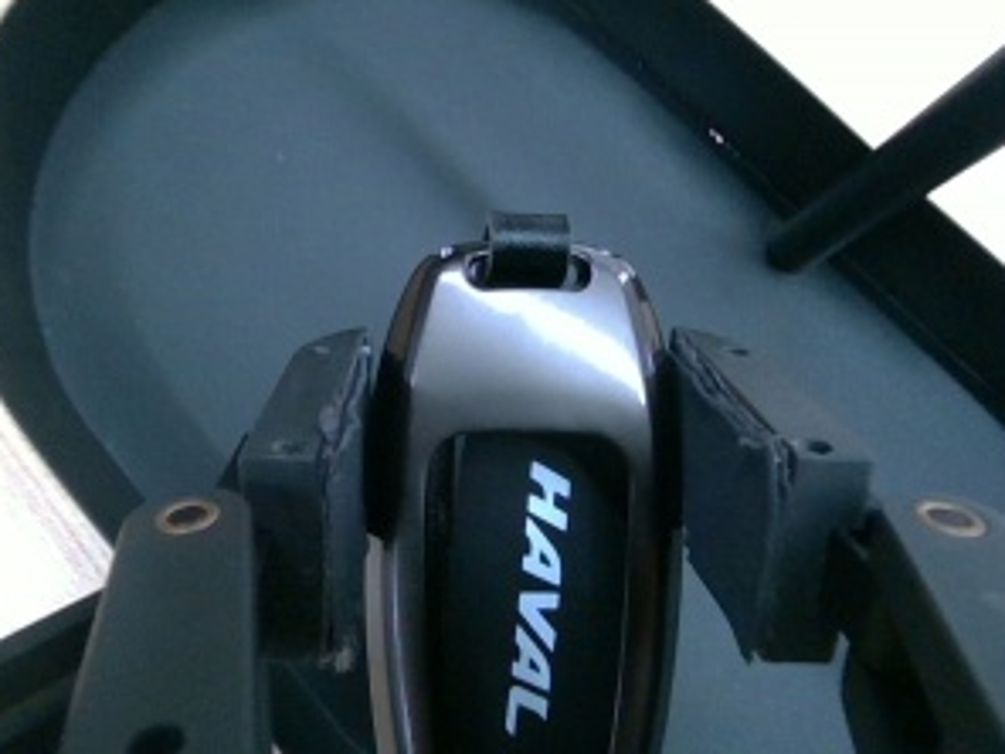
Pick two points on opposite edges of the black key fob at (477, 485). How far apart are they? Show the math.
True size ≈ 3.7 cm
Opposite edges: (371, 487), (673, 482)
Size in the image = √((673 - 371)² + (487 - 482)²) = 302 px
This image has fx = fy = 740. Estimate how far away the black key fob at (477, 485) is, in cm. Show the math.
Depth = focal length × true size / size in the image = 740 × 3.7 / 302 = 9.1 cm
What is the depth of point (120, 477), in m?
0.15
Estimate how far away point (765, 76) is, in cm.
15.2
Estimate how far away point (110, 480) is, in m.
0.15
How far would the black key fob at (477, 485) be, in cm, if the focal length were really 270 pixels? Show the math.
Depth = focal length × true size / size in the image = 270 × 3.7 / 302 = 3.3 cm
